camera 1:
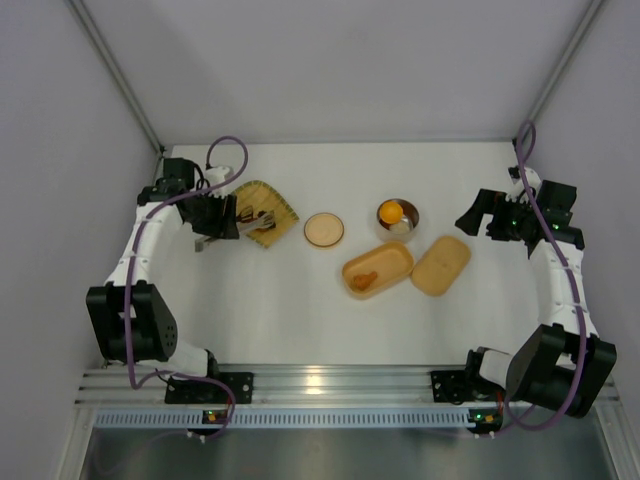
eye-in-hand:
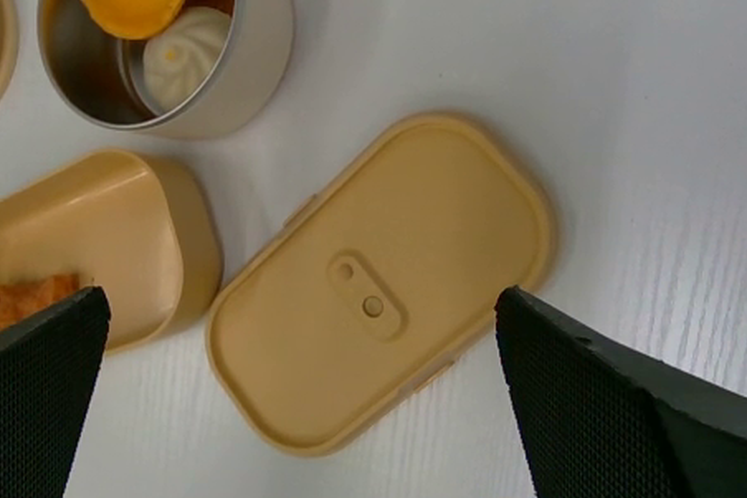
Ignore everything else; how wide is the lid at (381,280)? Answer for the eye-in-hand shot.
Approx. 0.101 m

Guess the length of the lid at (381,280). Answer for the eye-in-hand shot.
Approx. 0.185 m

